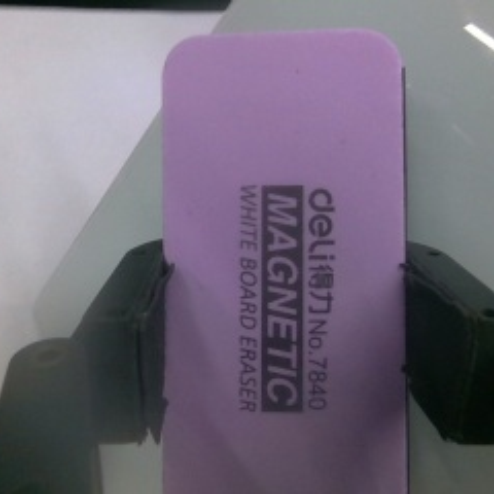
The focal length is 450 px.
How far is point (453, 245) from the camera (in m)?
0.111
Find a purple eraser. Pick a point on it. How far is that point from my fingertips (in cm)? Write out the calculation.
Where the fingertips would meet: pixel (275, 272), depth ≈ 11.2 cm
Purple eraser: pixel (285, 108), depth ≈ 8.2 cm
Forward = object depth − fingertip depth = 8.2 − 11.2 = -3.0 cm
Right of the fingertips ≈ -0.1 cm
Down from the fingertips ≈ -3.2 cm
Distance = √(forward² + right² + down²) = √((-3.0)² + (-0.1)² + (-3.2)²) = 4.4 cm
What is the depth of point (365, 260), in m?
0.079
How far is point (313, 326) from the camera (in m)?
0.079
